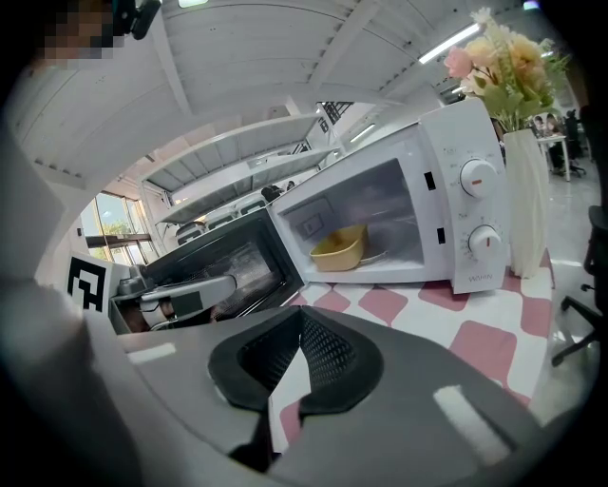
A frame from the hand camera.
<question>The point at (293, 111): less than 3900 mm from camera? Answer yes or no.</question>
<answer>yes</answer>
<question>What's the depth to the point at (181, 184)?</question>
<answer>The camera is 1308 mm from the point at (181, 184).</answer>
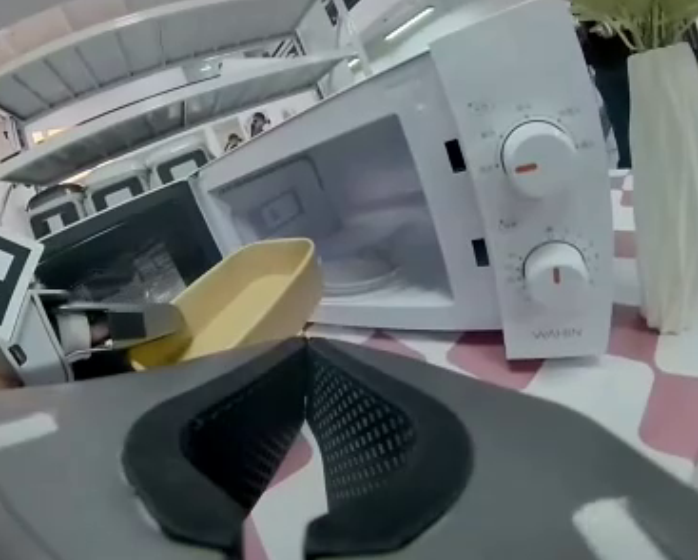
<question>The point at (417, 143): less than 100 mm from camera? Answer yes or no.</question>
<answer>no</answer>
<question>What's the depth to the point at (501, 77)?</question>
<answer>The camera is 120 mm from the point at (501, 77).</answer>
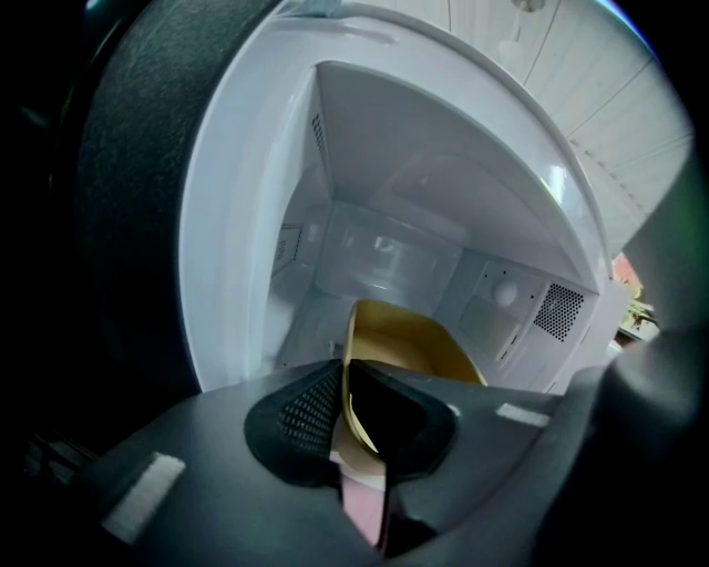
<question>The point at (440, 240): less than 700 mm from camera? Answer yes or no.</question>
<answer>yes</answer>
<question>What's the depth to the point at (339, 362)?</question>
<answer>The camera is 103 mm from the point at (339, 362).</answer>
